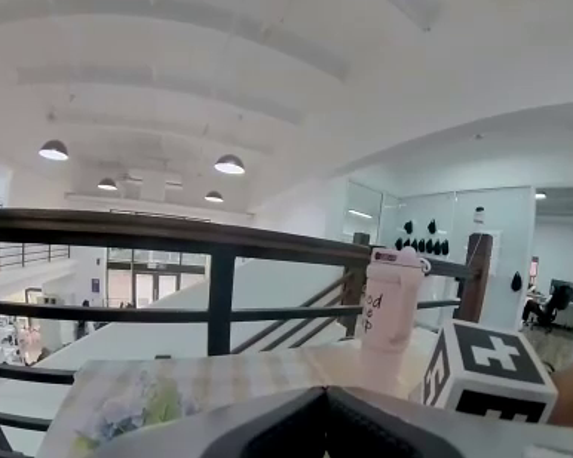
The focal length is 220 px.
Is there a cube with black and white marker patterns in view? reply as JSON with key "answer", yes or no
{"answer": "yes"}
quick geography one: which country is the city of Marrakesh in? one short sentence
Marrakesh is in Morocco.
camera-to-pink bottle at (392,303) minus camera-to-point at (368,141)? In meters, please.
-2.20 m.
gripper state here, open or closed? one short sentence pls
The gripper looks closed.
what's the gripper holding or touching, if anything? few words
Nothing that can be seen
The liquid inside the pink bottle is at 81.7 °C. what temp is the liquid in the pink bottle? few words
81.7 °C
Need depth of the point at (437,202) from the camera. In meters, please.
3.58 m.
